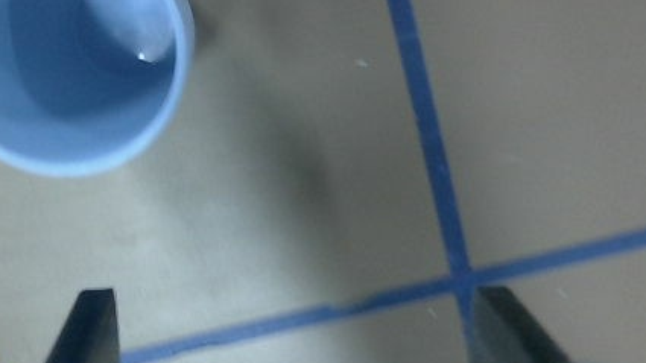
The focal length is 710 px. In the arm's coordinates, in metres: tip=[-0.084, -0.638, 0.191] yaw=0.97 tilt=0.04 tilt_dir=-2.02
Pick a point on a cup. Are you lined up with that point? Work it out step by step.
Cup: at (60, 29)
Where the gripper would land: (290, 147)
Offset right in the picture ≈ -0.098 m
Offset up in the picture ≈ 0.056 m
Picture right, in the arm's axes = (cos(yaw), sin(yaw)) = (cos(0.97), sin(0.97)) = (0.565, 0.825)
Picture up, in the arm's axes = (-sin(yaw), cos(yaw)) = (-0.825, 0.565)
Move = offset right × picture right + offset up × picture up = -0.098 × (0.565, 0.825) + 0.056 × (-0.825, 0.565) = (-0.102, -0.049) m
Target = tip + move = (-0.084, -0.638) + (-0.102, -0.049) = (-0.186, -0.687) m
Length of the move = √((-0.102)² + (-0.049)²) = 0.113 m
Lined up (within 0.02 m)? 0.113 ≥ 0.02, so no
